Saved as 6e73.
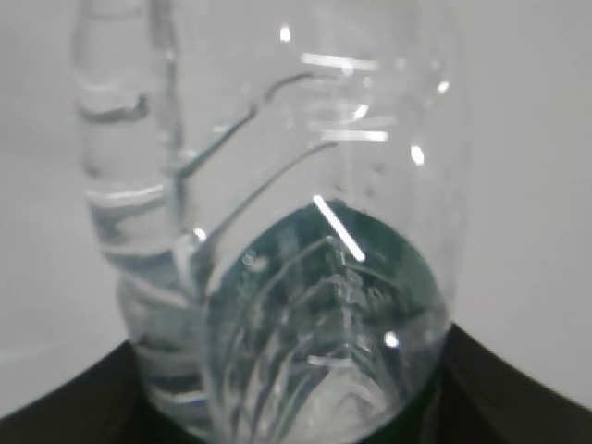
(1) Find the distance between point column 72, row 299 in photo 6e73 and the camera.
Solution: 22.6 centimetres.
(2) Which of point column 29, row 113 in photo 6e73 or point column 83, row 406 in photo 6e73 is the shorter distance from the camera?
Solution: Point column 83, row 406 in photo 6e73.
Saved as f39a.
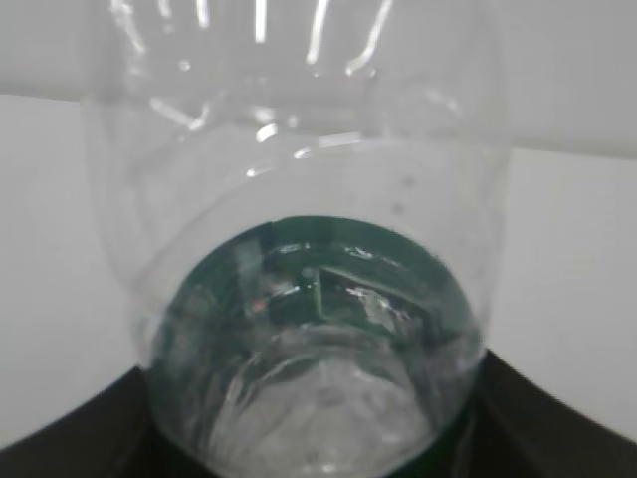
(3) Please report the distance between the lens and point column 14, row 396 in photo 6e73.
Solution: 19.5 centimetres.
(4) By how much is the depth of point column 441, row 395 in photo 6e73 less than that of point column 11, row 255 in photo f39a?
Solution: 17.4 centimetres.
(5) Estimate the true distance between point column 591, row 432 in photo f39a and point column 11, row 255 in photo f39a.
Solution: 27.0 centimetres.
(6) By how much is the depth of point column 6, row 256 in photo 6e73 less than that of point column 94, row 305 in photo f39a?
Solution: 3.5 centimetres.
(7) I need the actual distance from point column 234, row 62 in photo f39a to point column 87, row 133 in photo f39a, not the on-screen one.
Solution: 12.6 centimetres.
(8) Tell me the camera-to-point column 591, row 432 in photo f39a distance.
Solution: 6.8 centimetres.
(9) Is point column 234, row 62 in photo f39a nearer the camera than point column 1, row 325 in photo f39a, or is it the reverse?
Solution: Point column 1, row 325 in photo f39a.
